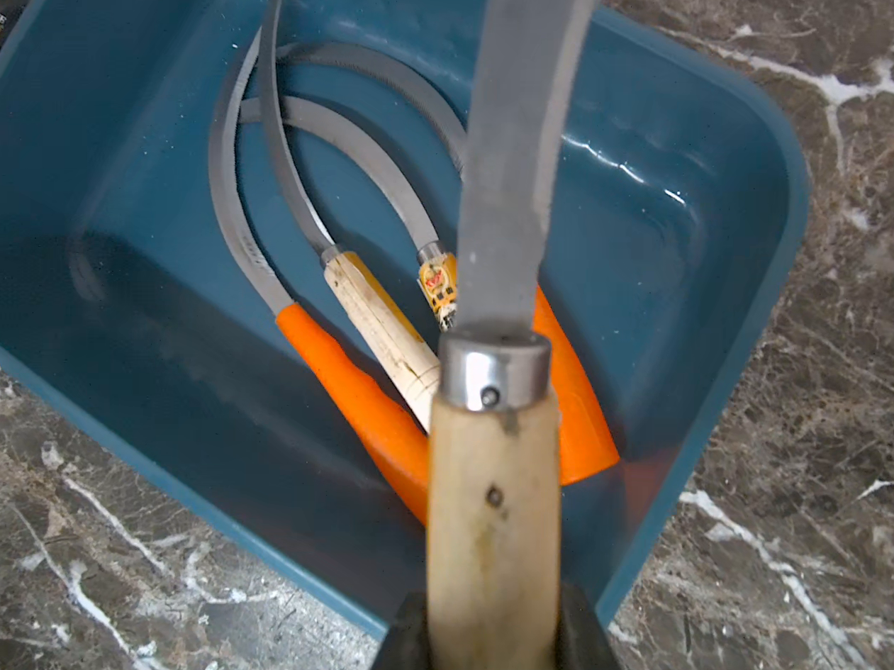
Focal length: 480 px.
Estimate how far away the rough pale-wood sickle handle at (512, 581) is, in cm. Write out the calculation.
Actual size ≈ 1.9 cm
Endpoints: (428, 580), (558, 583)
Apparent size = √((558 - 428)² + (583 - 580)²) = 130 px
Depth = focal length × actual size / apparent size = 480 × 1.9 / 130 = 7.0 cm
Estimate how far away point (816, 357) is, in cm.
24.2
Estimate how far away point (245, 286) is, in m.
0.271
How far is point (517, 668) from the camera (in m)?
0.068
